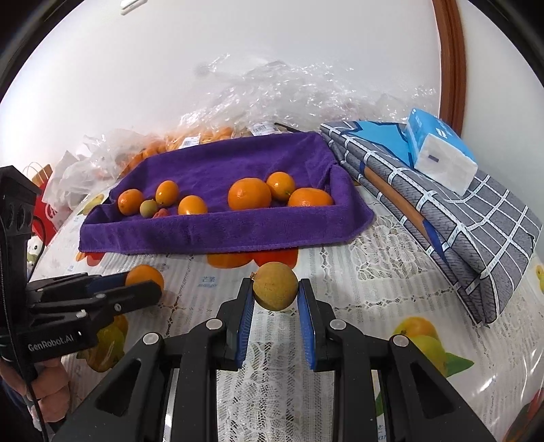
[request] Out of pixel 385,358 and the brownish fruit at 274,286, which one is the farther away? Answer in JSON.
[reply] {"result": "brownish fruit at 274,286"}
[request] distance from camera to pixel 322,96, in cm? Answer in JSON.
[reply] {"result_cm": 37.1}
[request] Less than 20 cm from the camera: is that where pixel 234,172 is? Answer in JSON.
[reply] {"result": false}
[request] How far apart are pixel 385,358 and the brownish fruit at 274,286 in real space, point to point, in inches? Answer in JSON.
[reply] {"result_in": 2.5}
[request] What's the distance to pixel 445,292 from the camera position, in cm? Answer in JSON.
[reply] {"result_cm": 12.4}
